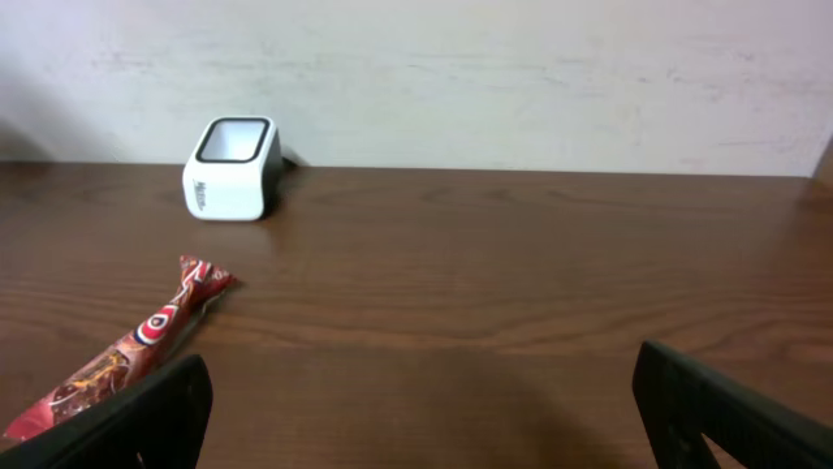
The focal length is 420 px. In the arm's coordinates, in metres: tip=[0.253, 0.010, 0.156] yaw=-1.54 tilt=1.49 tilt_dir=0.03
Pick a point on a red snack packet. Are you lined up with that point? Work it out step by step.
Red snack packet: pixel (125, 362)
Spot straight below the gripper: below the image
Offset right in the image ≈ -0.183 m
Offset up in the image ≈ 0.124 m
Image right, in the arm's axes = (cos(yaw), sin(yaw)) = (cos(-1.54), sin(-1.54)) = (0.031, -1.000)
Image up, in the arm's axes = (-sin(yaw), cos(yaw)) = (1.000, 0.031)
Move = offset right * image right + offset up * image up = -0.183 * (0.031, -1.000) + 0.124 * (1.000, 0.031) = (0.118, 0.187) m
New position = tip + move = (0.253, 0.010) + (0.118, 0.187) = (0.371, 0.197) m
Length of the move = sqrt(0.118^2 + 0.187^2) = 0.221 m
Lined up (within 0.02 m)? 0.221 >= 0.02, so no
